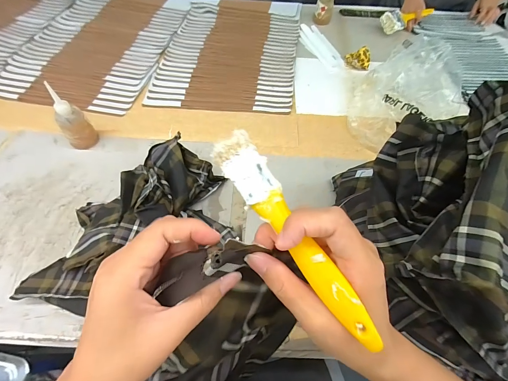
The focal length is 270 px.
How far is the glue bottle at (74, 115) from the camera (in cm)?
62.3
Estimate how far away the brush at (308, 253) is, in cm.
17.0
